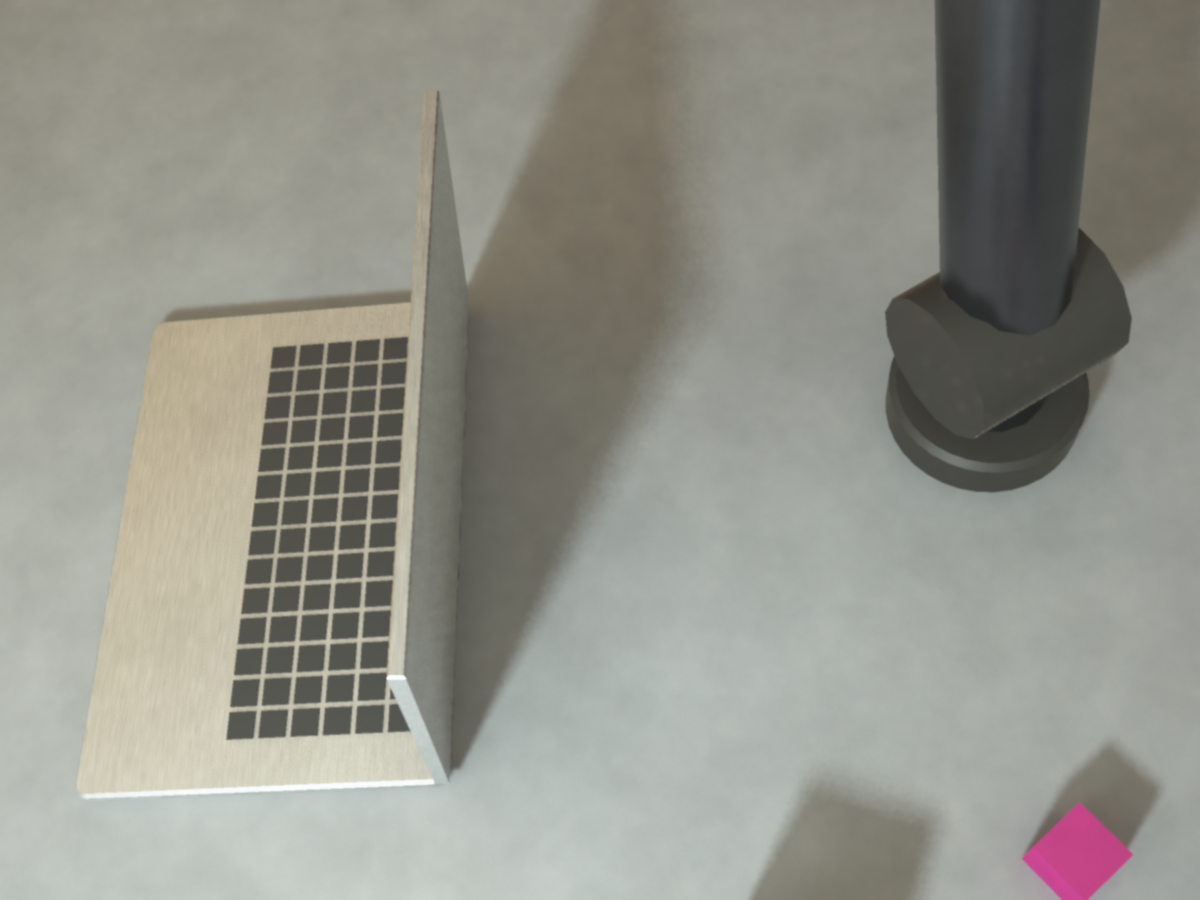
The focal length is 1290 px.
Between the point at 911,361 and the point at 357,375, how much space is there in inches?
13.90

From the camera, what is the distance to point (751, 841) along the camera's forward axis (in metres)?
0.69

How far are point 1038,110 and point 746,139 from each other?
37.4cm

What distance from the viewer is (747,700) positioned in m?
0.72

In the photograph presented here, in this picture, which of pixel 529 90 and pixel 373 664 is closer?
pixel 373 664

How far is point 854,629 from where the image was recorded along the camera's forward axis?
0.74 m

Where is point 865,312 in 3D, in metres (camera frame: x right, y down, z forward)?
(0.171, -0.088, 0.829)

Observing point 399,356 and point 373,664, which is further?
point 399,356

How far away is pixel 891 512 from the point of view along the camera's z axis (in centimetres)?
76.5

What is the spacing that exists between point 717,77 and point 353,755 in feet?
1.76

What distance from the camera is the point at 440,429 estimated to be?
0.68m

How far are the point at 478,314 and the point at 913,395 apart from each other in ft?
0.96

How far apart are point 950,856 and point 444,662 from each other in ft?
0.94

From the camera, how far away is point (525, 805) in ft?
2.34

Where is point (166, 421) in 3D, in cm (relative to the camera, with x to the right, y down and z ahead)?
(-28.4, -1.9, 84.4)

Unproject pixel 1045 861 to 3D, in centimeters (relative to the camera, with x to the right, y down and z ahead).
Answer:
(22.0, 20.4, 63.8)

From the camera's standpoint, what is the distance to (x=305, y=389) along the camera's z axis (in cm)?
84.0

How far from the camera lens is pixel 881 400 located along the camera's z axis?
0.80 metres

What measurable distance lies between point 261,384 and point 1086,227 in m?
0.55

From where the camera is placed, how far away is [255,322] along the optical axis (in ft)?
2.86

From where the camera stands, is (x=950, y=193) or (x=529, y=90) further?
(x=529, y=90)

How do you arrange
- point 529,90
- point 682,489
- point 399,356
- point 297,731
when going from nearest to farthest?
point 297,731, point 682,489, point 399,356, point 529,90

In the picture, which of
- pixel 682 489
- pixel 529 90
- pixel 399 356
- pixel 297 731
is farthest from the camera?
pixel 529 90
